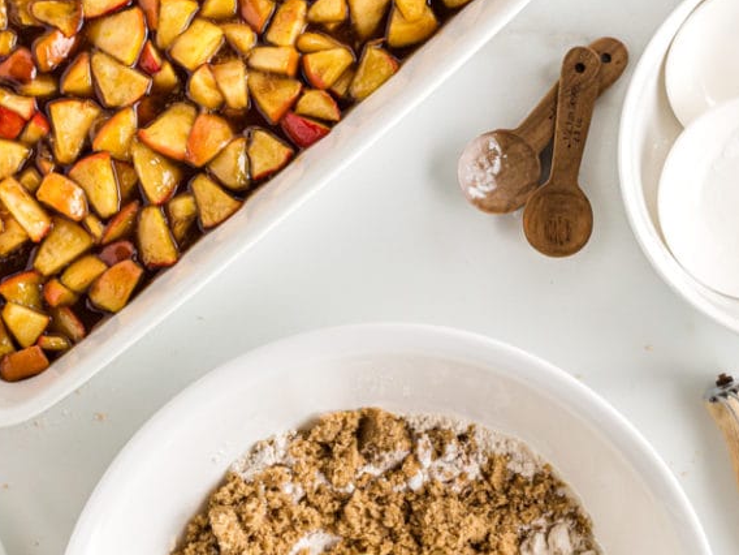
What's the overall length of the measuring spoon handle near (x=574, y=113)? In meters, please.
0.058 m.
depth from camera for the nested measuring spoon near (x=561, y=189)
In meters, please.
0.662 m.
The nested measuring spoon near (x=561, y=189) length? In meters, please.
0.087 m.
Hey, how wide's the measuring spoon handle near (x=574, y=113)? In meters, please.
0.014 m.
Report the depth value at the measuring spoon handle near (x=574, y=113). In meters, please.
0.658 m.
